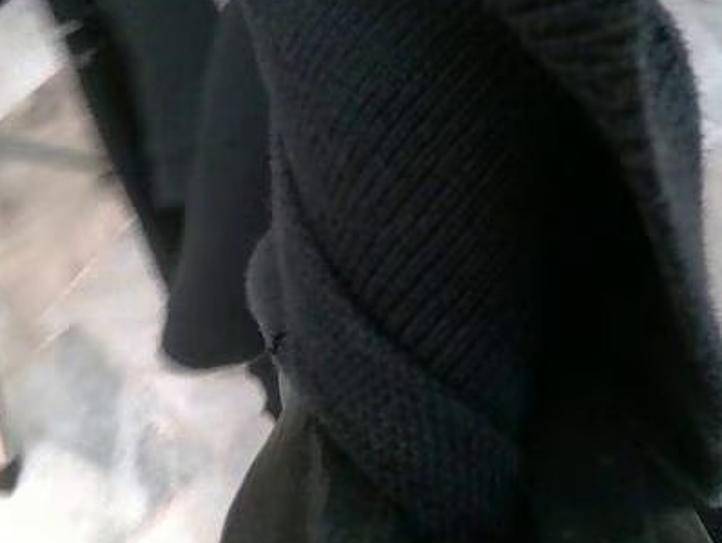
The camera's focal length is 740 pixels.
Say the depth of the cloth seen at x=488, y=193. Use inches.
It's about 2.3 inches away.
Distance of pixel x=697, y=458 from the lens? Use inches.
The depth is 2.5 inches.
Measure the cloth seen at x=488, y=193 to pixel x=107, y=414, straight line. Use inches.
Best guess: 33.6 inches.
